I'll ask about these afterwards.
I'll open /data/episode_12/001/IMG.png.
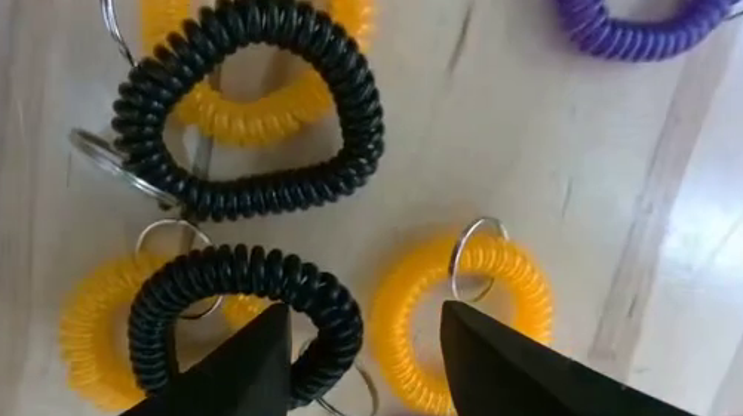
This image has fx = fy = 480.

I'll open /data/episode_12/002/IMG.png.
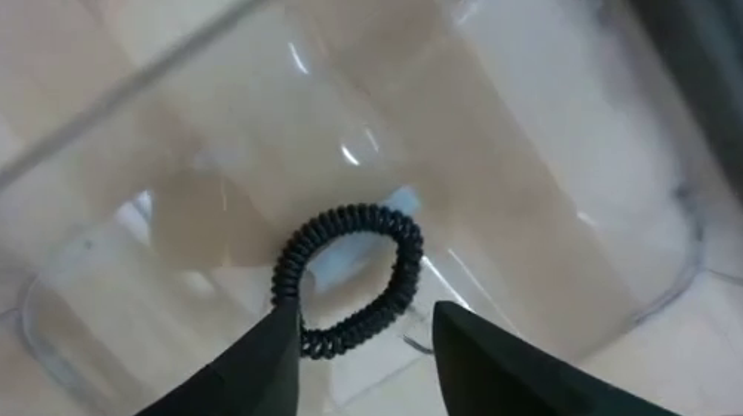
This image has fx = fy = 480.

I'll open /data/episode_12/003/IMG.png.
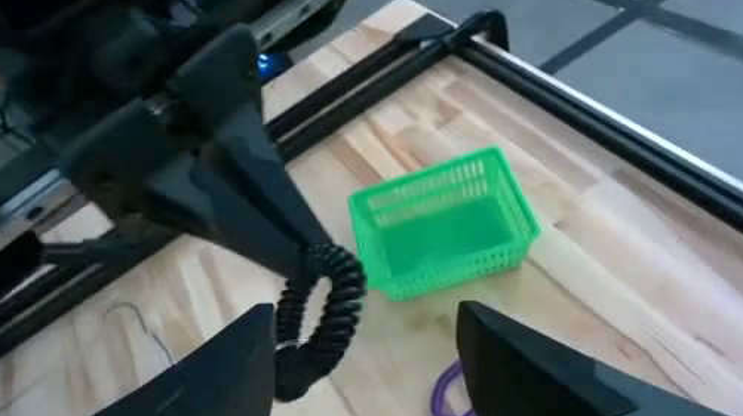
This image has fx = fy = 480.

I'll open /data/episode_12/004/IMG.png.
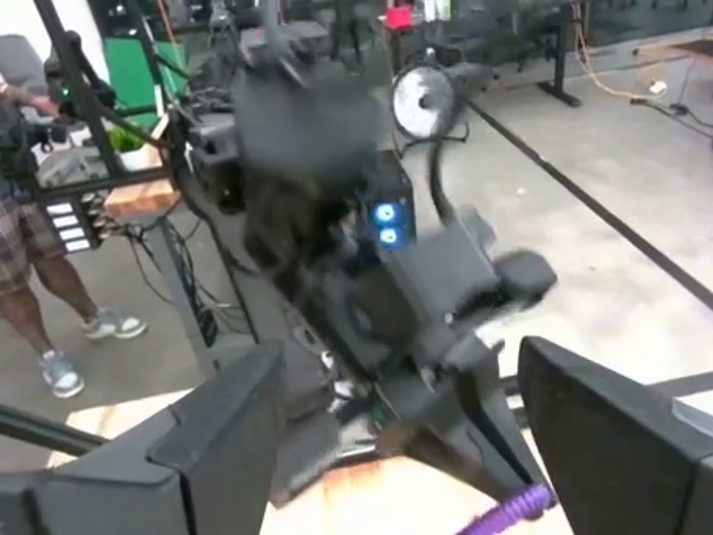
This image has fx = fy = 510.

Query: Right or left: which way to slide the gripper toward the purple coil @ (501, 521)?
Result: right
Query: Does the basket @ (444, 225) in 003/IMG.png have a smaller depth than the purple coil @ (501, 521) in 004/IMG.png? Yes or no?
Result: no
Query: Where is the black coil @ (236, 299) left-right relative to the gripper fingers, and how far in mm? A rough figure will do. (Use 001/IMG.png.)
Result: 32 mm left
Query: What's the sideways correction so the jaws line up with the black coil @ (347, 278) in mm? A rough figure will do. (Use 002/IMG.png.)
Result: 4 mm left
